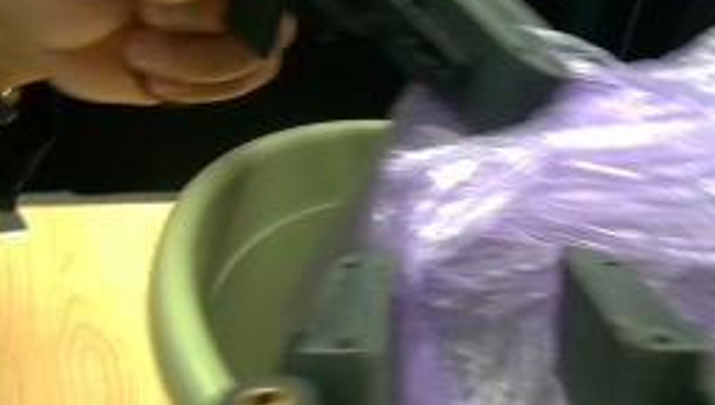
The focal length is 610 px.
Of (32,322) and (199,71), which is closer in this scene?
(199,71)

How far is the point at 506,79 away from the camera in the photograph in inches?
5.18

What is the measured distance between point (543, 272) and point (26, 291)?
15.39 inches

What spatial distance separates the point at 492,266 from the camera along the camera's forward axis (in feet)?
0.33

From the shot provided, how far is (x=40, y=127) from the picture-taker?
10.18 inches

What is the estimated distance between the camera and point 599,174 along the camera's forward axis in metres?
0.10

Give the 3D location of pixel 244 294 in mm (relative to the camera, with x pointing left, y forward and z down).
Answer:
(35, 197, 30)

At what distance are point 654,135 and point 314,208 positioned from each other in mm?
128

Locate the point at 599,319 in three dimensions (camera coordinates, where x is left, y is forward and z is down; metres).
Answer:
(-0.030, 0.072, 0.015)

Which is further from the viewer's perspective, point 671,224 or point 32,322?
point 32,322

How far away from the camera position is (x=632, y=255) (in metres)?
0.10

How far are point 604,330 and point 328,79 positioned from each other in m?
1.34

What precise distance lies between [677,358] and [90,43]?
19.2 cm

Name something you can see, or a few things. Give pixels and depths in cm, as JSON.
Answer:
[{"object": "bin", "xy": [222, 236], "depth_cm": 17.8}]

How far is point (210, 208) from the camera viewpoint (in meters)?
0.17

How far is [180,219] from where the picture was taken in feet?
0.50

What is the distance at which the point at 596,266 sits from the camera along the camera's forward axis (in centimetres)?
8.3

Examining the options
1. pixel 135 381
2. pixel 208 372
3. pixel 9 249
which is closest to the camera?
pixel 208 372
